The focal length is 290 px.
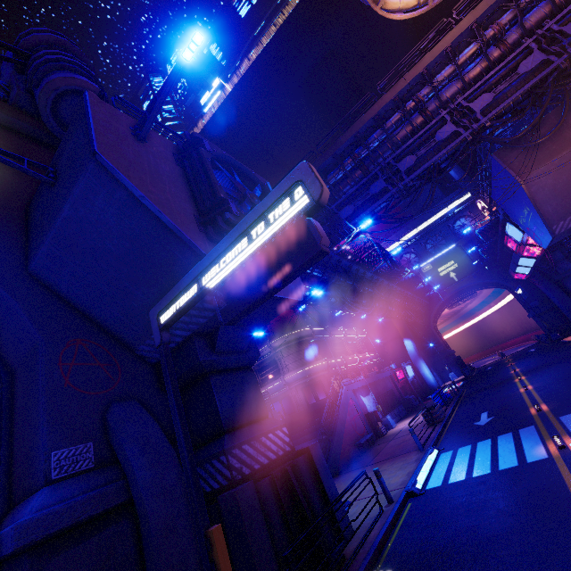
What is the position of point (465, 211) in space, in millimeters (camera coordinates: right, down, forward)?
(31504, -12899, 50031)

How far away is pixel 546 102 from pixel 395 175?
8.27 metres

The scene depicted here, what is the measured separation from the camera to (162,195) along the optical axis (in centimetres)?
777

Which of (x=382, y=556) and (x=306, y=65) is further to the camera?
(x=306, y=65)

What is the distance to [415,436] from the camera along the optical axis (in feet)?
47.3

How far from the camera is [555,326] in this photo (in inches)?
1554

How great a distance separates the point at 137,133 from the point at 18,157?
11.1 feet

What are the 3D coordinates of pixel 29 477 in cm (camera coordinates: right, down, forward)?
(-646, 486, 722)

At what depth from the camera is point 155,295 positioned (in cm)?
872

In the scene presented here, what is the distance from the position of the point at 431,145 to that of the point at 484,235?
1722 centimetres

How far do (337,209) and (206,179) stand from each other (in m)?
15.3

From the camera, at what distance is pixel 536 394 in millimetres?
15750

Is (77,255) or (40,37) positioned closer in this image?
(77,255)

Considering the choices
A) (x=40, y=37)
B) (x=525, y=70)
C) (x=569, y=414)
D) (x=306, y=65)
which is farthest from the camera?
(x=306, y=65)

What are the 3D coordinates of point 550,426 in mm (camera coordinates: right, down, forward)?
(9859, 5270, 10641)

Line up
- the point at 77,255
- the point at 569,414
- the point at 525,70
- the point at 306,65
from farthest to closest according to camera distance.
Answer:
the point at 306,65 > the point at 525,70 > the point at 569,414 > the point at 77,255

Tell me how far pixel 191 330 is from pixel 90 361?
317 centimetres

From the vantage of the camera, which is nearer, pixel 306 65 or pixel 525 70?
pixel 525 70

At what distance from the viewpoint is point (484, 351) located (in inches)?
2682

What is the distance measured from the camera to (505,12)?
1653 centimetres

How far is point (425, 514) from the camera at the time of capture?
27.8ft

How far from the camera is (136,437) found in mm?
7695

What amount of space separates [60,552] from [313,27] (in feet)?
264
